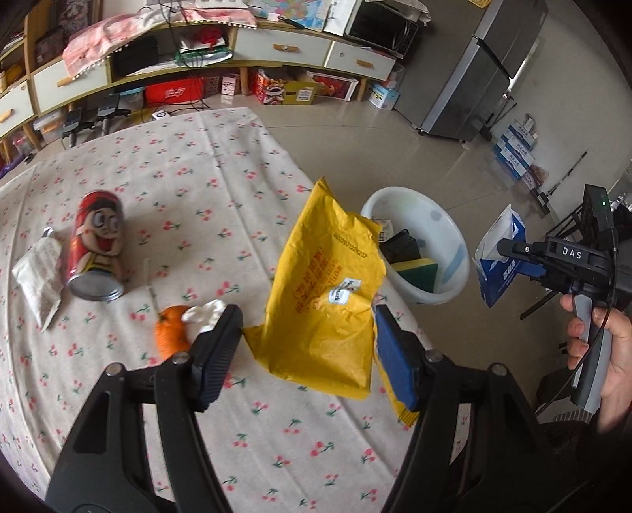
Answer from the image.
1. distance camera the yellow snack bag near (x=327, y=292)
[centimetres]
The camera's distance to the yellow snack bag near (x=327, y=292) comes out to 12.2cm.
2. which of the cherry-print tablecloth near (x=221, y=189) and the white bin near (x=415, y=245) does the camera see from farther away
As for the cherry-print tablecloth near (x=221, y=189) and the white bin near (x=415, y=245), the farther away is the white bin.
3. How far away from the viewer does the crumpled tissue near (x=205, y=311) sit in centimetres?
From the lens, the crumpled tissue near (x=205, y=311) is about 16.2cm away.
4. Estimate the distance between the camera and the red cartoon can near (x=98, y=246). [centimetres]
The estimated depth of the red cartoon can near (x=98, y=246) from the camera is 13.4cm.
